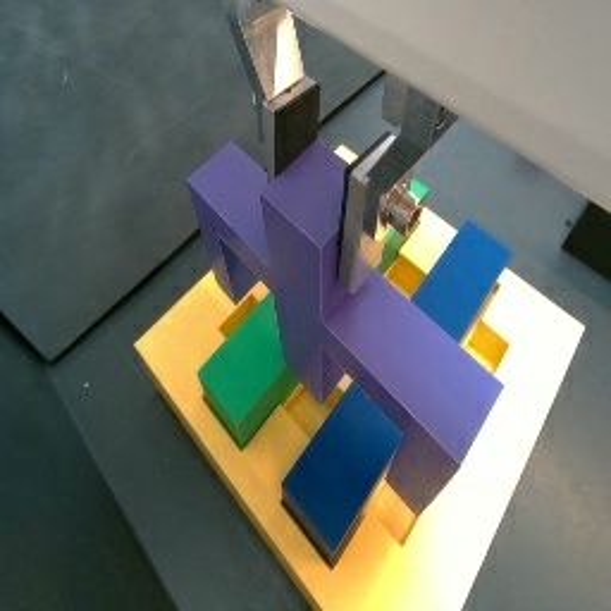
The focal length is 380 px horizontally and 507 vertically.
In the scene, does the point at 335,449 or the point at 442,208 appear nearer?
the point at 335,449

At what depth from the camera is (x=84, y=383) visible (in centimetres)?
30.8

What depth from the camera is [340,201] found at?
0.13 metres

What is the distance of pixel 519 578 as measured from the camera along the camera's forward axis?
0.24 metres

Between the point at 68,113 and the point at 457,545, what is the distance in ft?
1.22

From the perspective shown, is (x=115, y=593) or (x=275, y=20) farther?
(x=115, y=593)

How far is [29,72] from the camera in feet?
0.97

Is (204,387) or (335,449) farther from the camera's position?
(204,387)

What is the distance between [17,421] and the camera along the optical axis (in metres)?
0.23

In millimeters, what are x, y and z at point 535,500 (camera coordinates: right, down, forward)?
(171, 104, 267)

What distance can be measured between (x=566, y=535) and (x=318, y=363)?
0.712 ft

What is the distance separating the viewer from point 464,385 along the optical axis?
136 mm

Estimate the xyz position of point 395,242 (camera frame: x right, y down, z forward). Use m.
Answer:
(0.073, -0.038, 0.284)

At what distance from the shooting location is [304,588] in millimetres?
209

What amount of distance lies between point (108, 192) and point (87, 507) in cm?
19.8

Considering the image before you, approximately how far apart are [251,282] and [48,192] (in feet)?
0.64

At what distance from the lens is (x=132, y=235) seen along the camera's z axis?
33.9 cm

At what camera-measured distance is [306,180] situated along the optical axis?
137 mm

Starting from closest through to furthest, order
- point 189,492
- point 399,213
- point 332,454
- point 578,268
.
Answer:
1. point 399,213
2. point 332,454
3. point 189,492
4. point 578,268

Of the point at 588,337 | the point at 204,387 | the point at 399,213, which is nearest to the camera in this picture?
the point at 399,213

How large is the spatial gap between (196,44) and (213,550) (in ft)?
1.11

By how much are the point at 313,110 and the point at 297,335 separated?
0.253ft

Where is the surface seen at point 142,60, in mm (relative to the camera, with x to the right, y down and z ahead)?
(-142, -169, 337)
